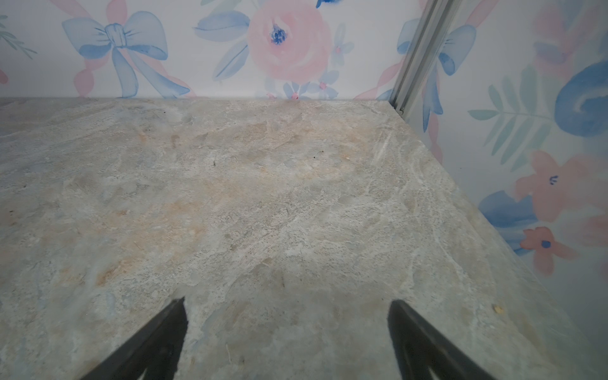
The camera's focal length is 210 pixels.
Operator: Order point (284, 52) and point (307, 232) by distance to the camera: which is closest? Reply in plain English.
Robot: Between point (284, 52) and point (307, 232), the one that comes first in depth is point (307, 232).
Operator: Tell me which of point (397, 323) and point (133, 279) is more distant from the lens. Reply in plain English.
Robot: From the camera's viewpoint, the farther of point (397, 323) and point (133, 279) is point (133, 279).
Operator: So how far away from us is point (108, 15) in this picture? Round it. Reply in plain English.
Robot: The estimated depth of point (108, 15) from the camera is 31 cm.
Operator: In this photo, does point (421, 20) lie less than 20 cm from the point the shot was taken from? True or false?
Robot: False
Operator: What is the distance between the camera and point (320, 55)? Round it. Reply in plain English.
Robot: Measured from the camera, point (320, 55) is 39 cm away.
